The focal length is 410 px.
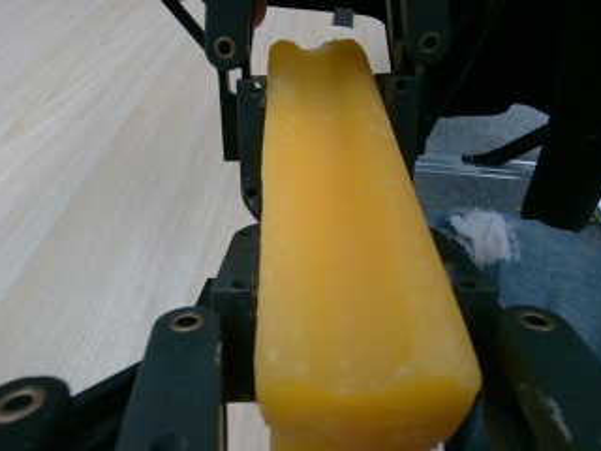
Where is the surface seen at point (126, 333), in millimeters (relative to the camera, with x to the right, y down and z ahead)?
(-74, 46, 174)

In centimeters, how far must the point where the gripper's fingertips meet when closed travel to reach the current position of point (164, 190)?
15.3

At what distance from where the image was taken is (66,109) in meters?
0.285

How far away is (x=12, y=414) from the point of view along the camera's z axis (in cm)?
5.3

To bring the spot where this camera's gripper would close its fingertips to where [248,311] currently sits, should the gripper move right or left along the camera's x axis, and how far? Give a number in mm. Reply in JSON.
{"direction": "left", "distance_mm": 20}

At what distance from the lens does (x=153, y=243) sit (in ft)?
0.684

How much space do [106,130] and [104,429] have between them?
249 mm

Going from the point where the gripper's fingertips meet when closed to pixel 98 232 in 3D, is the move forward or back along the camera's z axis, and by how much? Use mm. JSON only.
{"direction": "forward", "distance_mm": 97}

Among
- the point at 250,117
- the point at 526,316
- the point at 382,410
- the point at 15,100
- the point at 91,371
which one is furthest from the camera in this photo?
the point at 15,100

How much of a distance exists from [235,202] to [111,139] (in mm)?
101

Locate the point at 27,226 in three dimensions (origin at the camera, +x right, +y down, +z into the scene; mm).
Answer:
(-141, 0, 210)

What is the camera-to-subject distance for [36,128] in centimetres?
26.8

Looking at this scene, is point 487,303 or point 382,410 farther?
point 487,303

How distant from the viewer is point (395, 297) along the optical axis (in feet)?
0.177

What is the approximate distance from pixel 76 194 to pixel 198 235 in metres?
0.077

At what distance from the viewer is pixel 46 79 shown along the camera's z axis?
312 mm

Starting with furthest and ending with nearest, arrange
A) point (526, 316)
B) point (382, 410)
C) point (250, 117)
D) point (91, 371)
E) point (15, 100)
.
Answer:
point (15, 100) → point (91, 371) → point (250, 117) → point (526, 316) → point (382, 410)

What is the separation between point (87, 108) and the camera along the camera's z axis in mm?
288

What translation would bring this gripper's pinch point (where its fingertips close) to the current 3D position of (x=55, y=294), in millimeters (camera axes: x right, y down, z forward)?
(-121, 24, 71)

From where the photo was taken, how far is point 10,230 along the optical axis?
207 millimetres

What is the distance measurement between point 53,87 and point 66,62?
40mm

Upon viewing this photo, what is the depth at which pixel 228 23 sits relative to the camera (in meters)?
0.106

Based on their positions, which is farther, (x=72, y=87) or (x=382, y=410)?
(x=72, y=87)

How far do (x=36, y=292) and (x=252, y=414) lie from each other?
0.374 feet

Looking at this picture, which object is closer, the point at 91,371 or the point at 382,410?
the point at 382,410

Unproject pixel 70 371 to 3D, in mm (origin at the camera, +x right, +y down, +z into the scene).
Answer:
(-91, 58, 161)

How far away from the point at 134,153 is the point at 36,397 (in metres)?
0.224
